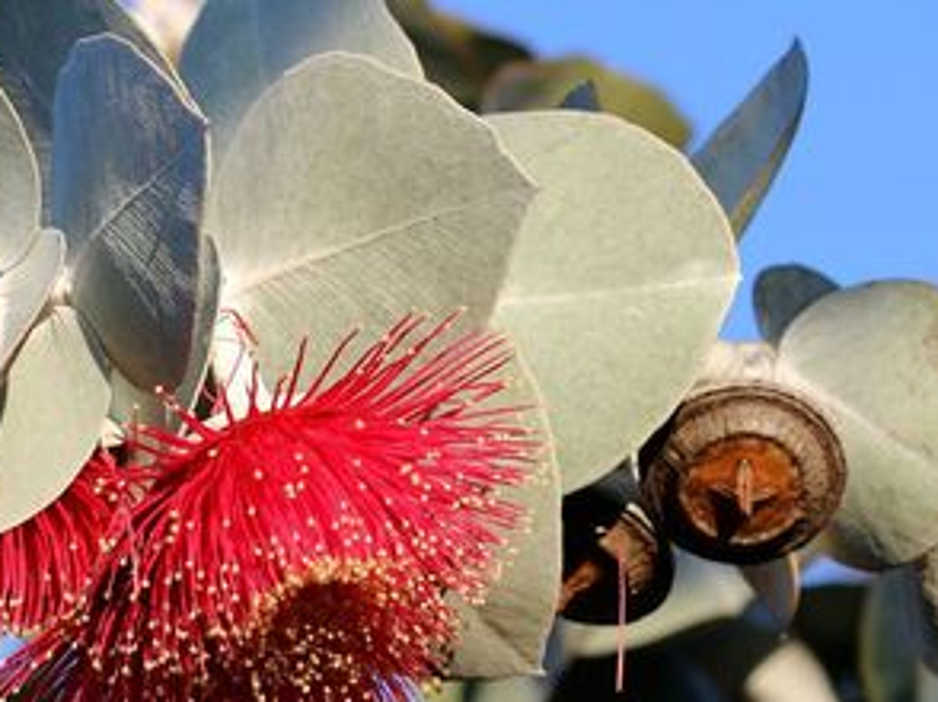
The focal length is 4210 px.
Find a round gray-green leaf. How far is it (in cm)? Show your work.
Location: (610, 282)
Edge pixels: (604, 116), (617, 461)
Span in pixels = √((617 - 604)² + (461 - 116)²) = 345 px
Physical span ≈ 4.6 cm
Distance from the camera = focal length · physical span / span in pixels = 4210 · 4.6 / 345 = 56.1 cm
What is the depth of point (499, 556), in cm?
55.8
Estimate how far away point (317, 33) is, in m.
0.569
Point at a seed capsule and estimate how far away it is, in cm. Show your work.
Location: (744, 473)
Edge pixels: (646, 483), (843, 464)
Span in pixels = √((843 - 646)² + (483 - 464)²) = 198 px
Physical span ≈ 2.8 cm
Distance from the camera = focal length · physical span / span in pixels = 4210 · 2.8 / 198 = 59.5 cm
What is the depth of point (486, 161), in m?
0.536
